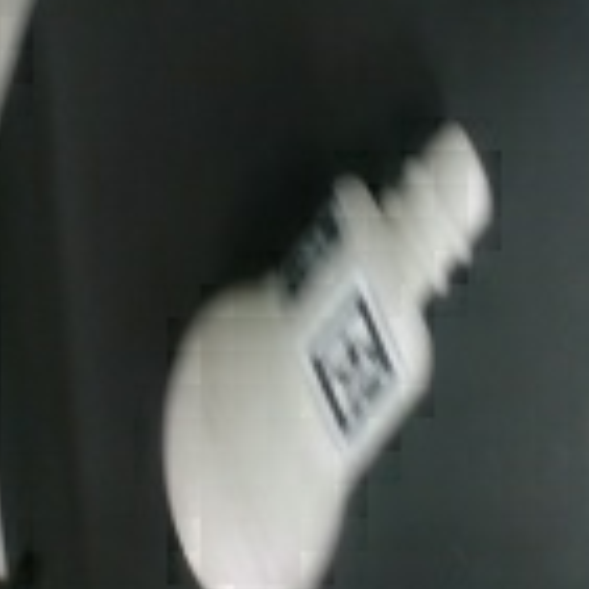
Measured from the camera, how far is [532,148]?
0.777 ft

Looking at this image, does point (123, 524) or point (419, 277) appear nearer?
point (419, 277)

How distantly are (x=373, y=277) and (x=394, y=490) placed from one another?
0.088 metres

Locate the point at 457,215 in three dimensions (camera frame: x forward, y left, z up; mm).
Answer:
(216, -54, 15)

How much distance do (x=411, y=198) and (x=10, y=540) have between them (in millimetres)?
189

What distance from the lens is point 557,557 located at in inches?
11.42

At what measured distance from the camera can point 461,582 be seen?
0.293 meters

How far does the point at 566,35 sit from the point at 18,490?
234 mm

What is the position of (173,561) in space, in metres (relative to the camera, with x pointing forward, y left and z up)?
(0.288, 0.052, -0.065)

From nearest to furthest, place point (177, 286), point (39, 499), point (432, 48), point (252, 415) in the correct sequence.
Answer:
point (252, 415) < point (432, 48) < point (177, 286) < point (39, 499)

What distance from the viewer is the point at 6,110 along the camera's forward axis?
231 mm

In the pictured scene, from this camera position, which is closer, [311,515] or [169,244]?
[311,515]

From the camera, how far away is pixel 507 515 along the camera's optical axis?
283 millimetres

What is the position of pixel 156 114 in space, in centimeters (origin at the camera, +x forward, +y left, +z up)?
(23.2, 4.8, 3.6)

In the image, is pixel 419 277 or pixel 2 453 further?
pixel 2 453

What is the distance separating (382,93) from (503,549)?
13.2cm

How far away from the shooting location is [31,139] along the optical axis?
235 mm

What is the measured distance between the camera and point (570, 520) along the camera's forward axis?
11.20 inches

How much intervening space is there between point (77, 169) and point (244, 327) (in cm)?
7.7

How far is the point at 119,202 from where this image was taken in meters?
0.242

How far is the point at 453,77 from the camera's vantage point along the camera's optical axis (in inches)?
9.02

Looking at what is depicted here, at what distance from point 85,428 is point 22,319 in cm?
3.5

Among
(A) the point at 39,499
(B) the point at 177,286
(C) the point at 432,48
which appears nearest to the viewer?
(C) the point at 432,48
